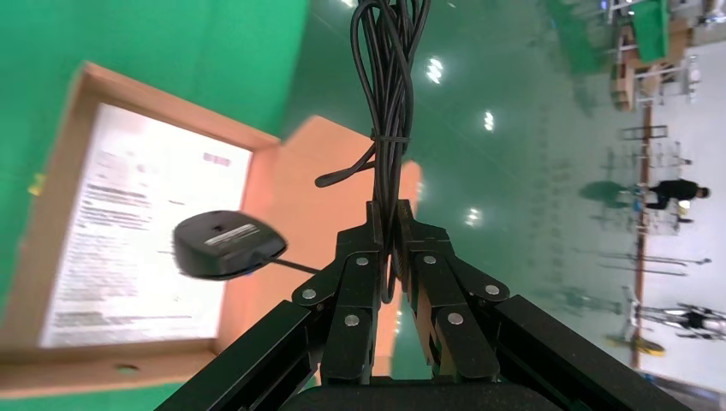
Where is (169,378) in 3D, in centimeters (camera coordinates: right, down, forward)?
(-17.2, 14.9, 32.6)

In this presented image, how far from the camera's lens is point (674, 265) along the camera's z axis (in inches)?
143.07

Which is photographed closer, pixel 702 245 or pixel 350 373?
pixel 350 373

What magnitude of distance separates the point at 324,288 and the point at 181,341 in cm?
34.1

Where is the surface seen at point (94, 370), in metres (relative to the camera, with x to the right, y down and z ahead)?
(-0.230, 0.136, 0.314)

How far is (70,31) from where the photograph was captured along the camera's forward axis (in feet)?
1.039

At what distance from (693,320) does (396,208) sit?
4727 mm

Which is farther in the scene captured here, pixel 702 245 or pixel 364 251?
pixel 702 245

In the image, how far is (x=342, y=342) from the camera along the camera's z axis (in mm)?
83

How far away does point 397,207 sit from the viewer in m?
0.149

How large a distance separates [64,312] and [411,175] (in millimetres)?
414

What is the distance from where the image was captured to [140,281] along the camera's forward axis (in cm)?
35.3

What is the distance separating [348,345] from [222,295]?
14.22 inches

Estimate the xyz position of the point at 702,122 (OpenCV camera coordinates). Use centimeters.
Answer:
(323.6, -84.2, 355.2)

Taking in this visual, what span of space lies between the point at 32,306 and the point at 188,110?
205mm

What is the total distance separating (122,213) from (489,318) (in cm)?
35.5

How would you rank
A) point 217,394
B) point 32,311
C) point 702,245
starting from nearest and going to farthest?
point 217,394 → point 32,311 → point 702,245

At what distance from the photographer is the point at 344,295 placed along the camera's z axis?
0.099 meters

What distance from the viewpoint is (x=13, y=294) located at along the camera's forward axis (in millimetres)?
290

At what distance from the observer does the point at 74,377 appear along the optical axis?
11.79 inches

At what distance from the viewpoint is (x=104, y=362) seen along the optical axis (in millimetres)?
327

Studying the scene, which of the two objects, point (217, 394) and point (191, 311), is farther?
point (191, 311)

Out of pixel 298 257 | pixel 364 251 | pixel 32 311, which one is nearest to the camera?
pixel 364 251
